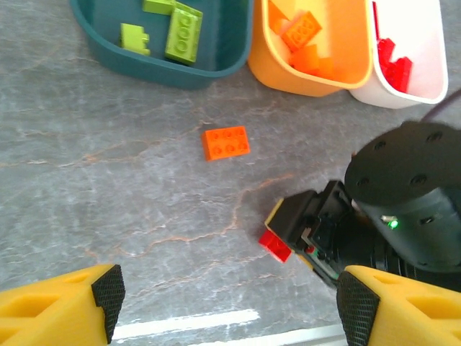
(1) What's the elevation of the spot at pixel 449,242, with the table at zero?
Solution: 0.218 m.
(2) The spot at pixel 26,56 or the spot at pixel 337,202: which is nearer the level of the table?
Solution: The spot at pixel 26,56.
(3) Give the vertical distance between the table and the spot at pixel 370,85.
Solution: 0.045 m.
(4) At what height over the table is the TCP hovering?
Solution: 0.209 m.
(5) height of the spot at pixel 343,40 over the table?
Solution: 0.029 m.
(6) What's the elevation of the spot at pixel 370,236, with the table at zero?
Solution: 0.149 m.
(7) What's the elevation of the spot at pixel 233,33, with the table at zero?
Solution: 0.037 m.
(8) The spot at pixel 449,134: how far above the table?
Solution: 0.224 m.
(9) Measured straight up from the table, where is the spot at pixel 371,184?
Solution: 0.197 m.
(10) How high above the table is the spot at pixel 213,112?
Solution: 0.000 m.
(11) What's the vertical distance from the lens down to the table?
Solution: 0.297 m.
